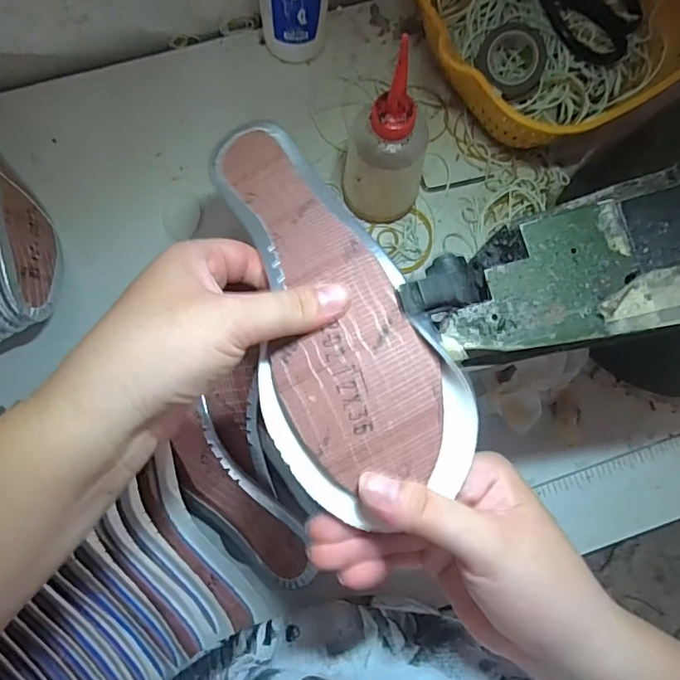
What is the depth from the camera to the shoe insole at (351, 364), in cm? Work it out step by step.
Edge pixels: (221, 139), (449, 497)
Physical span across the line of sight ≈ 21.6 cm
Span in pixels = √((449 - 221)² + (497 - 139)²) = 424 px
Focal length ≈ 510 px
Depth = focal length · physical span / span in pixels = 510 · 21.6 / 424 = 26.0 cm
